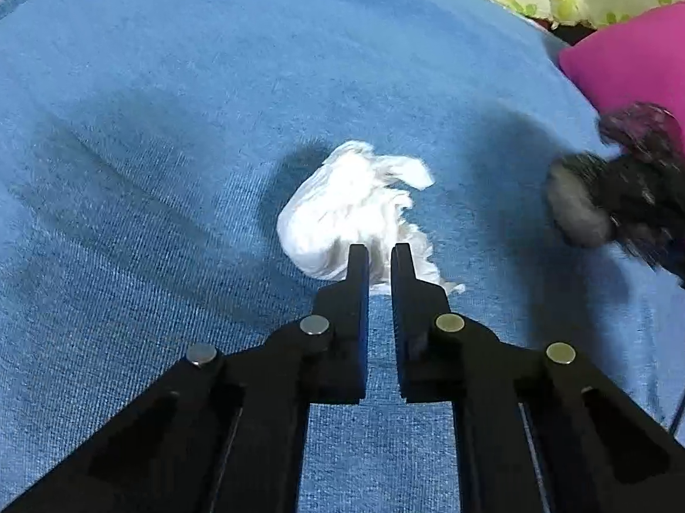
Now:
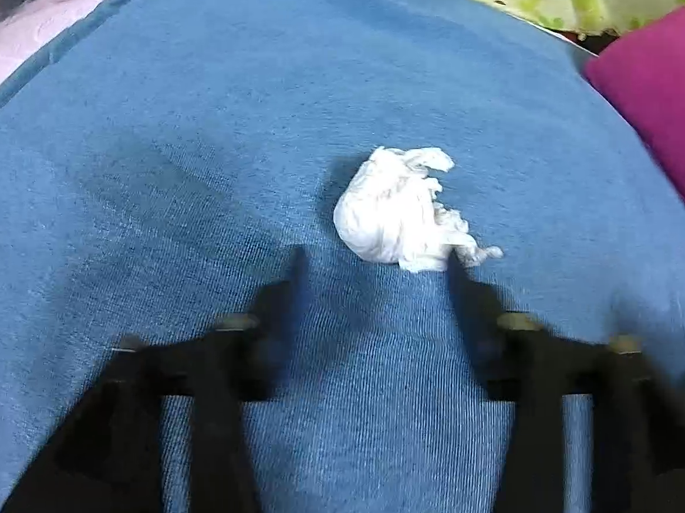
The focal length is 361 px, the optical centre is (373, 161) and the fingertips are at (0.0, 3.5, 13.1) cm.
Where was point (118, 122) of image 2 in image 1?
[39, 98]
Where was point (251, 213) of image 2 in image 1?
[172, 212]
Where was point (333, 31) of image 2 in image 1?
[291, 1]
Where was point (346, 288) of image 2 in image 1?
[281, 305]
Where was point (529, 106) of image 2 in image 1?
[501, 95]
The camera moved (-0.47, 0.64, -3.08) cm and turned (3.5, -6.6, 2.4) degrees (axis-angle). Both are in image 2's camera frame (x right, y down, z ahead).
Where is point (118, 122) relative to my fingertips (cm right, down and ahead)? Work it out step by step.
Match in image 1: (39, 98)
Lens distortion: too large to triangulate
Depth by eye ~ 17.3 cm
Right of the camera ~ -15.1 cm
Down from the camera ~ -2.3 cm
Offset = (right, down, depth) - fingertips = (-15.1, -2.3, 17.3) - (0.0, 3.5, 13.1) = (-15.1, -5.8, 4.2) cm
Between the fingers? no
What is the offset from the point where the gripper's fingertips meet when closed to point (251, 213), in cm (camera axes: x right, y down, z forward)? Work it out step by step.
Match in image 1: (172, 212)
Lens distortion: too large to triangulate
Depth by eye ~ 16.4 cm
Right of the camera ~ -5.8 cm
Down from the camera ~ 2.5 cm
Offset = (right, down, depth) - fingertips = (-5.8, 2.5, 16.4) - (0.0, 3.5, 13.1) = (-5.8, -1.0, 3.3) cm
Between the fingers? no
